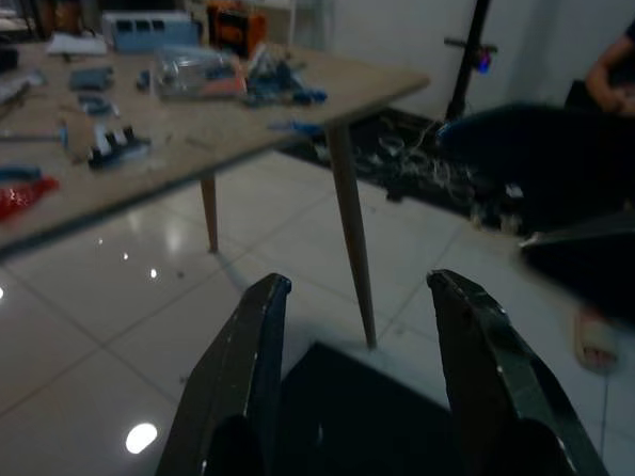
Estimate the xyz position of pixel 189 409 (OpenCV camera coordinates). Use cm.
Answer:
(-2.1, 2.8, 7.1)

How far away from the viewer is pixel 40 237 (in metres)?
0.351

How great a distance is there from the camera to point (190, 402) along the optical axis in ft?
0.238

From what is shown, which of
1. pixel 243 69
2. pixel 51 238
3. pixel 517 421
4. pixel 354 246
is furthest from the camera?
pixel 354 246

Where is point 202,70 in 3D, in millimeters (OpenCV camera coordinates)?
(-187, -272, 699)

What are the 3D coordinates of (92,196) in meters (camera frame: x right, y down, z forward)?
(-0.204, -0.037, 0.393)

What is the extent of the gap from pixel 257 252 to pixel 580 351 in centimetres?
98.2

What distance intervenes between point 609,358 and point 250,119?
1088mm

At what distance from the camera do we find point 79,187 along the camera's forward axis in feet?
1.332

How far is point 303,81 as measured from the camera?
0.756m

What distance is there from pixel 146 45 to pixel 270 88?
0.345 metres

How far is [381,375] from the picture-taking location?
3.479 ft

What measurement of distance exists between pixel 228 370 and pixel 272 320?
17mm

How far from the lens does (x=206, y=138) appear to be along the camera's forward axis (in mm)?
518

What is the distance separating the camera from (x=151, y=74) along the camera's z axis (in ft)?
2.430

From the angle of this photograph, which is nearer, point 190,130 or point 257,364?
point 257,364

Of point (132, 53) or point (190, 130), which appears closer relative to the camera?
point (190, 130)

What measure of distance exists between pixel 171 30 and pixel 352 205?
0.505 meters

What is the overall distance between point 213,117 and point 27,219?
0.937ft

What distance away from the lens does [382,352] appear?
3.666 feet

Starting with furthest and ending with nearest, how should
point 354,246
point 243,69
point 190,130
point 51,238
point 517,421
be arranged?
1. point 354,246
2. point 243,69
3. point 190,130
4. point 51,238
5. point 517,421

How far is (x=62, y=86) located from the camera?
66.8 centimetres

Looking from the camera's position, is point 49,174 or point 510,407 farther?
point 49,174
